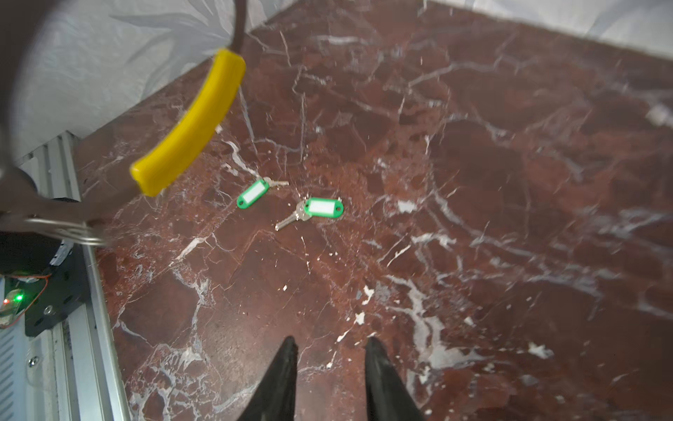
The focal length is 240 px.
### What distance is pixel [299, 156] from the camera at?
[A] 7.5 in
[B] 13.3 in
B

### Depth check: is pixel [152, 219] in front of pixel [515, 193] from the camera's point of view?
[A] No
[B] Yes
A

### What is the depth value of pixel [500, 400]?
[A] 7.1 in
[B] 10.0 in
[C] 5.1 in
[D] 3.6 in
A

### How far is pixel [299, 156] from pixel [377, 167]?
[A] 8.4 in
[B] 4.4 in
B

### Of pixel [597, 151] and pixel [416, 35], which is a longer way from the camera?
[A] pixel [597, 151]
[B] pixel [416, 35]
B

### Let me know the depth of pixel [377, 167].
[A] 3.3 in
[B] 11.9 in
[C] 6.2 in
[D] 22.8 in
B

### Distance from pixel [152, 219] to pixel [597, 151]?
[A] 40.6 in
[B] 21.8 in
B

